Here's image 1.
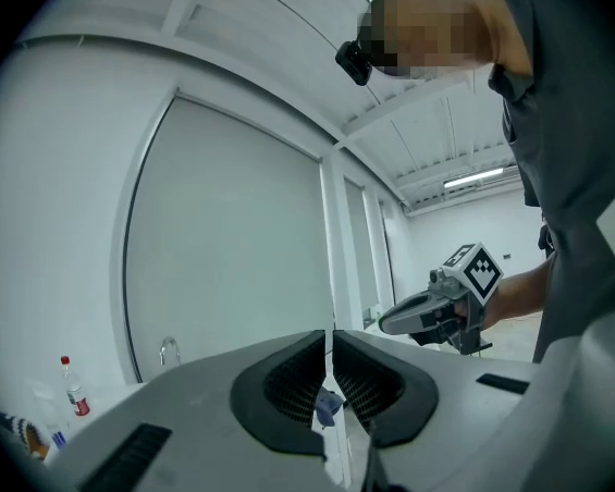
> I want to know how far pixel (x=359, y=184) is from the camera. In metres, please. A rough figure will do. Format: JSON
{"answer_m": 2.3}
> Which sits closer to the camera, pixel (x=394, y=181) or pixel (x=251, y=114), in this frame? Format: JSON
{"answer": "pixel (x=251, y=114)"}
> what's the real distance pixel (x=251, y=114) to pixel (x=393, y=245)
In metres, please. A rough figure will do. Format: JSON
{"answer_m": 2.8}
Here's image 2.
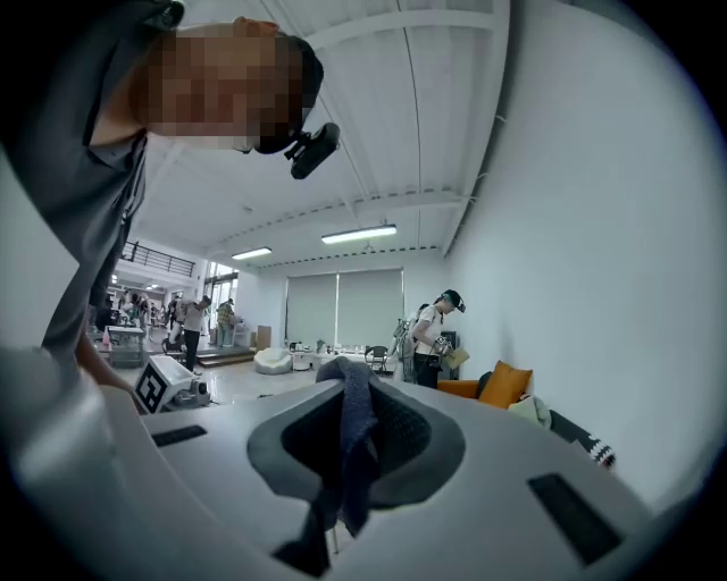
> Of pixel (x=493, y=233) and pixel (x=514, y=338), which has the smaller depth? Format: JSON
{"answer": "pixel (x=514, y=338)"}
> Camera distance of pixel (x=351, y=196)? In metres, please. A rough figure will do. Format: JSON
{"answer_m": 2.1}
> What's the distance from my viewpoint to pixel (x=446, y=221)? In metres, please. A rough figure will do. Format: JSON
{"answer_m": 2.6}
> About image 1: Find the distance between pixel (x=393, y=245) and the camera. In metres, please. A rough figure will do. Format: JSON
{"answer_m": 2.8}
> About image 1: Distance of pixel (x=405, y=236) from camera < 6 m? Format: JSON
{"answer": true}
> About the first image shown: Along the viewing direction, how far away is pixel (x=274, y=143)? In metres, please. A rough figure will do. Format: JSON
{"answer_m": 1.4}
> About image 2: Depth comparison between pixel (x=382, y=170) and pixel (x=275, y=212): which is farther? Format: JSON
{"answer": "pixel (x=275, y=212)"}
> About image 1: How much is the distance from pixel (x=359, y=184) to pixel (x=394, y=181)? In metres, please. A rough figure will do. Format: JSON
{"answer_m": 0.9}
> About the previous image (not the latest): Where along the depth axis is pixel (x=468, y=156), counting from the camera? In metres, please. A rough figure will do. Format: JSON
{"answer_m": 1.7}
